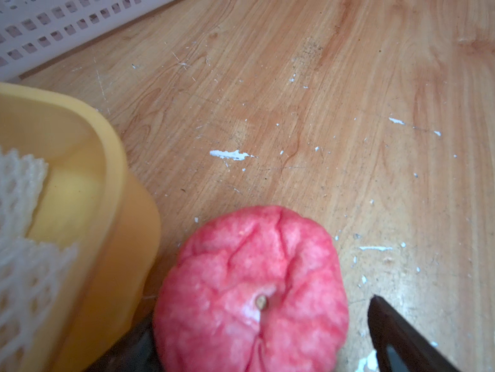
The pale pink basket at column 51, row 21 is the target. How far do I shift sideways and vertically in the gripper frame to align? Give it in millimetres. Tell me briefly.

It's 172 mm to the left and 119 mm up.

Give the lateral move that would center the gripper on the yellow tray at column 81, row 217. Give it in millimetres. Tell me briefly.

117 mm to the left, more or less.

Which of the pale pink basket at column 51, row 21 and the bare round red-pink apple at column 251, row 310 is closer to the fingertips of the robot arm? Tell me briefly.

The bare round red-pink apple sits closer.

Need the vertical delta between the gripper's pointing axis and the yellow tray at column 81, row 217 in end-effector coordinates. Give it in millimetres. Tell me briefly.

12 mm up.

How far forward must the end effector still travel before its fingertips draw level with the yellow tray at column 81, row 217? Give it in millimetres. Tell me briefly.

46 mm more.

